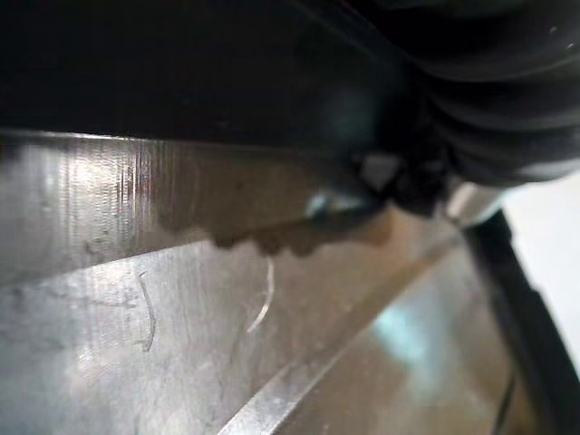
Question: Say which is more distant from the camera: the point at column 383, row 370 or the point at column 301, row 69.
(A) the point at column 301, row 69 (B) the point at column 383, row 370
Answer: (B)

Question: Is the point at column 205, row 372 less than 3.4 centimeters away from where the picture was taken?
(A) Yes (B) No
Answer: (B)

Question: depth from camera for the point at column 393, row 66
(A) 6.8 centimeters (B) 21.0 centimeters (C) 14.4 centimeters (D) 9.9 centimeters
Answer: (A)

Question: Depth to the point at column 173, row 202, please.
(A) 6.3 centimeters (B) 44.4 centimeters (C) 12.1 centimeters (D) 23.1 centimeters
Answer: (A)

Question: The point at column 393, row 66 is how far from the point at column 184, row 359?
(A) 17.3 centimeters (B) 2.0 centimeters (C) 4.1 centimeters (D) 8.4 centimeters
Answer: (D)

